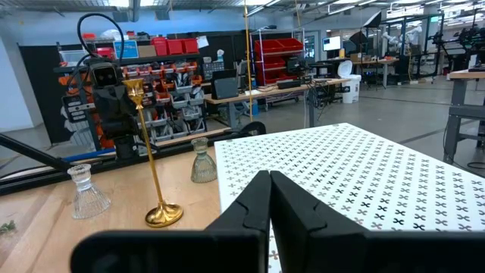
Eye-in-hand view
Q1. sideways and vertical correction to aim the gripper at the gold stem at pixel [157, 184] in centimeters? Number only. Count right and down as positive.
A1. -16.3, +17.1

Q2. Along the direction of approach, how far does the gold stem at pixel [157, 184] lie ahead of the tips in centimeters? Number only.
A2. 27.8

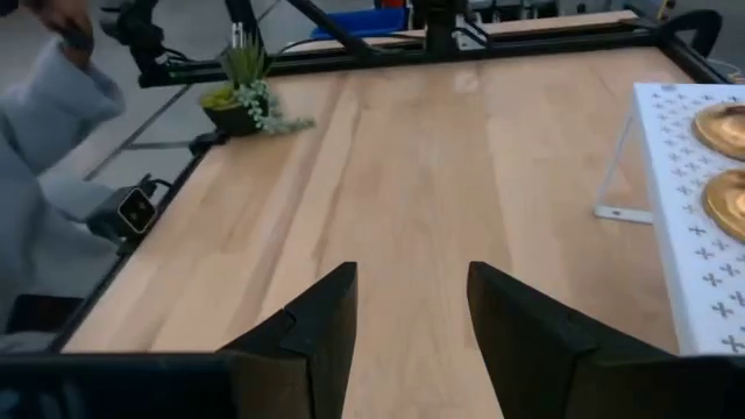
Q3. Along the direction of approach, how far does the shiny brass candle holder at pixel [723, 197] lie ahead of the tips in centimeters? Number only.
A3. 10.0

